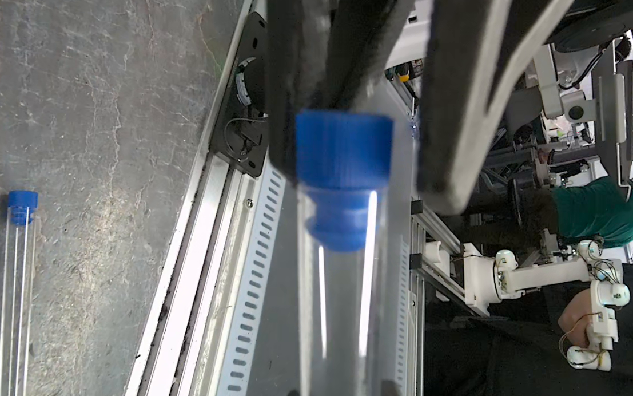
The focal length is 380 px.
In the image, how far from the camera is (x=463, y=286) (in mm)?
942

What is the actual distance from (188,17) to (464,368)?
0.794 meters

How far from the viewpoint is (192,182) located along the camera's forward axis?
39.1 centimetres

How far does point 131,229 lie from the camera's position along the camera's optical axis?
13.15 inches

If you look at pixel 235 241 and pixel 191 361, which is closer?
pixel 191 361

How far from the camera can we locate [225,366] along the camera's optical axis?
385mm

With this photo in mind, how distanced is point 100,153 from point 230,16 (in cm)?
23.6

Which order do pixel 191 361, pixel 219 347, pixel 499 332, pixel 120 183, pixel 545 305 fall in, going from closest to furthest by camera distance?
1. pixel 120 183
2. pixel 191 361
3. pixel 219 347
4. pixel 499 332
5. pixel 545 305

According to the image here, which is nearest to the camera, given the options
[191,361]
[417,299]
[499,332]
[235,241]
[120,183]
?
[120,183]

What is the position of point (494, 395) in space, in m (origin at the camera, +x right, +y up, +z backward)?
(0.353, -0.366, -0.737)

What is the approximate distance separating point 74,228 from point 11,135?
72mm

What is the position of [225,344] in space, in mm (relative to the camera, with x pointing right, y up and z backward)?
(-89, -137, -389)

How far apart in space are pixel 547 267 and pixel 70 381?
0.908 m

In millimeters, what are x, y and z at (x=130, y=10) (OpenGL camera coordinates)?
(-171, 162, -365)

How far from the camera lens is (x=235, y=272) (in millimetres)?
414

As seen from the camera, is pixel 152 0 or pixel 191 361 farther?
pixel 152 0

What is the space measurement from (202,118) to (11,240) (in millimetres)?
196

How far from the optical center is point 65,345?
28.3 centimetres

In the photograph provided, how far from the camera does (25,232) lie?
27.4cm

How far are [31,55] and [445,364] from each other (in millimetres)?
851

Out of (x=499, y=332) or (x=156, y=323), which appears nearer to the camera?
(x=156, y=323)

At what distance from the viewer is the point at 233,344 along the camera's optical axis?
39.6cm

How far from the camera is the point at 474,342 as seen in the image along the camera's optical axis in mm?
834
